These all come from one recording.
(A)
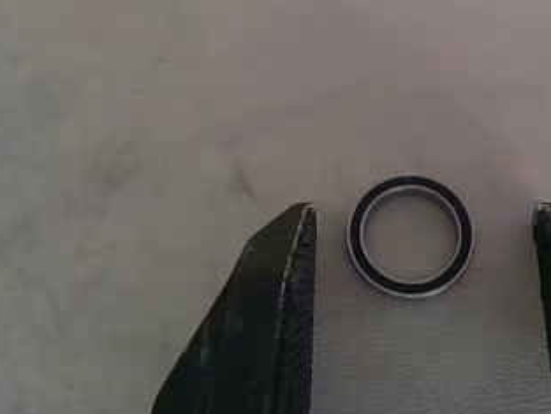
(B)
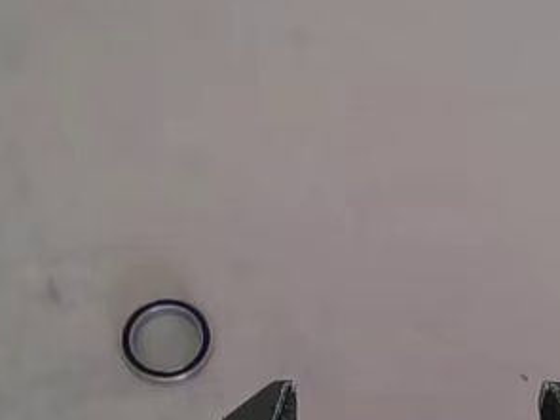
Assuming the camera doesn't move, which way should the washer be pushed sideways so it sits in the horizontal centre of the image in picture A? left
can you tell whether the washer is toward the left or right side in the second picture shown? left
